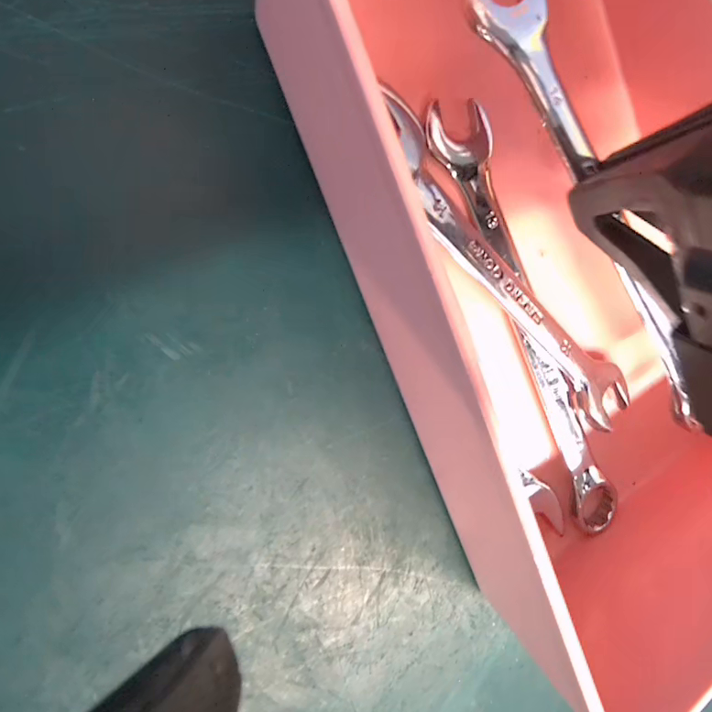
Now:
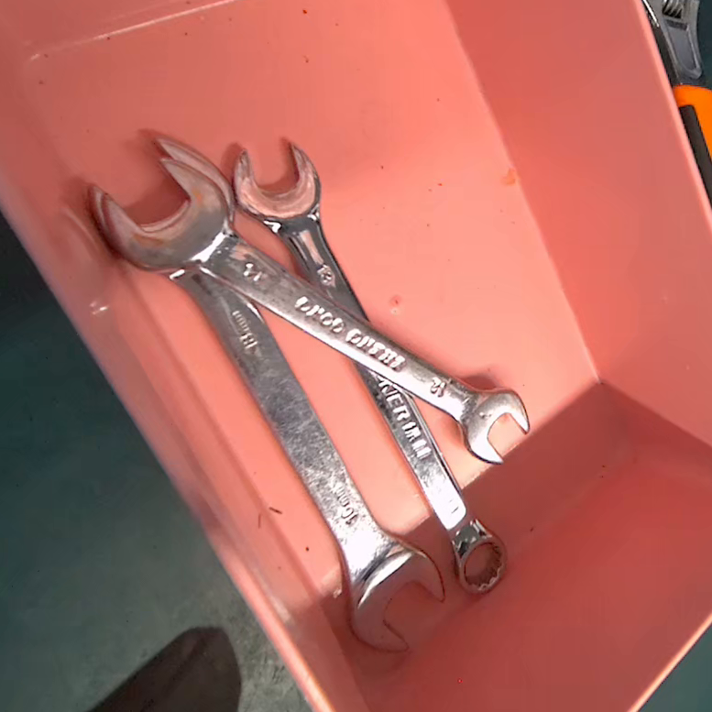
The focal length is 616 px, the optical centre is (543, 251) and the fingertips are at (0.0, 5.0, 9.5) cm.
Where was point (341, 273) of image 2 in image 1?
[503, 222]
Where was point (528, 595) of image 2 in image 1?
[637, 539]
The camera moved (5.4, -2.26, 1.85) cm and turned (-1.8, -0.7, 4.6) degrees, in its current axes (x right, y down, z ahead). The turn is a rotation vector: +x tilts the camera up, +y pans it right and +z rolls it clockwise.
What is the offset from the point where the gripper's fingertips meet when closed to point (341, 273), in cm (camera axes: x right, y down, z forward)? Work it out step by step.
Same point in image 1: (503, 222)
Lens distortion: small
Without the rotation = (503, 222) rotated by (1.8, 0.7, -4.6) degrees = (508, 206)
Parallax in x = 508 - 341 = 167 px
Pixels from centre = 508 - 543 = -35 px
Depth = (focal length · move right - pixels from centre · move ahead) / parallax = (616 · 5.4 - (-35) · 1.85) / 167 = (3326.4 - (-64.75)) / 167 = 3391.15 / 167 = 20.3 cm
Right of the camera = (x - centre x) · depth / focal length = (341 - 543) · 20.3 / 616 = -6.7 cm
Down from the camera = (y - centre y) · depth / focal length = (273 - 251) · 20.3 / 616 = 0.7 cm
From the fingertips = (right, down, depth) - fingertips = (-6.7, 0.7, 20.3) - (0.0, 5.0, 9.5) = (-6.7, -4.3, 10.8) cm
Would the fingertips close on that exact spot? no
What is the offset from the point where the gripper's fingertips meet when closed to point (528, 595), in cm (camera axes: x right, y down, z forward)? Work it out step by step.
Same point in image 1: (637, 539)
Lens distortion: small
Without the rotation = (637, 539) rotated by (1.8, 0.7, -4.6) degrees = (665, 508)
Parallax in x = 665 - 528 = 137 px
Pixels from centre = 665 - 543 = 122 px
Depth = (focal length · move right - pixels from centre · move ahead) / parallax = (616 · 5.4 - 122 · 1.85) / 137 = (3326.4 - 225.7) / 137 = 3100.7 / 137 = 22.6 cm
Right of the camera ≈ -0.6 cm
Down from the camera ≈ 11.8 cm
From the fingertips = (right, down, depth) - fingertips = (-0.6, 11.8, 22.6) - (0.0, 5.0, 9.5) = (-0.6, 6.8, 13.1) cm
Would the fingertips close on that exact spot? no
